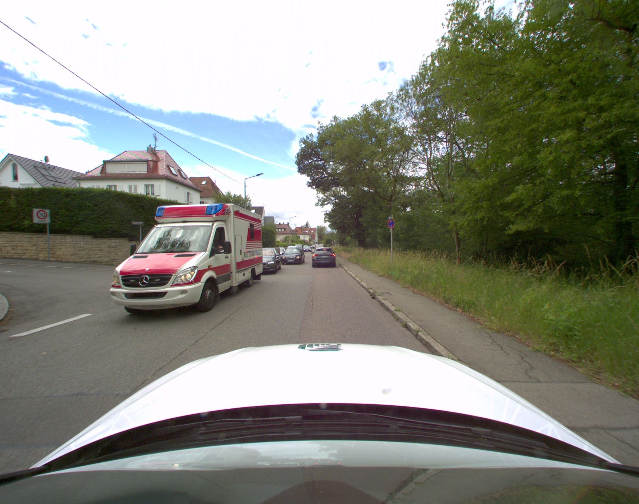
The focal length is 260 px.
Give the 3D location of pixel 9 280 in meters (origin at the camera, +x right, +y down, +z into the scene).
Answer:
(-12.00, 1.10, 10.01)

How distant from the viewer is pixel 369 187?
2401cm

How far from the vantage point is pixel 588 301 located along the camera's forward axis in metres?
4.24

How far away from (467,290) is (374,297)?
251 centimetres

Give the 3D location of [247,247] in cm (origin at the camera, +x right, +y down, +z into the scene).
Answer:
(-255, -18, 923)

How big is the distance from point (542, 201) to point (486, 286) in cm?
320

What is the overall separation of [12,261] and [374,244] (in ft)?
115

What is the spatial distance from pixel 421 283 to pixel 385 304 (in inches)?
88.6

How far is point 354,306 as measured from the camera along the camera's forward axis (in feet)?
21.9

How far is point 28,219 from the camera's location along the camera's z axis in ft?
51.5

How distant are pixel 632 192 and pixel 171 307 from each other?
10500mm

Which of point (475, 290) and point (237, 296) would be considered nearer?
point (475, 290)

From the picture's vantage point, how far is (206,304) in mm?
6236

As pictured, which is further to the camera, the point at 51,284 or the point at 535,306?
the point at 51,284

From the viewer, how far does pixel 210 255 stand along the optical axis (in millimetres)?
6406

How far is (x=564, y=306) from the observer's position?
154 inches

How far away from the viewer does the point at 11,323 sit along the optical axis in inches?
226

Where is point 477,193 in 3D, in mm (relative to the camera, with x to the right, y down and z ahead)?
(6072, -2218, 10116)

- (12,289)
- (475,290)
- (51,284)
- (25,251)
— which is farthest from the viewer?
(25,251)

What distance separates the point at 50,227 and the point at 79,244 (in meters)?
1.83

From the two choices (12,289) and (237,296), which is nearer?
(237,296)

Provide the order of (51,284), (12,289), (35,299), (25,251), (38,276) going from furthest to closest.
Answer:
(25,251) > (38,276) > (51,284) > (12,289) > (35,299)

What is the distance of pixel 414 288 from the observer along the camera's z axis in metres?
8.70
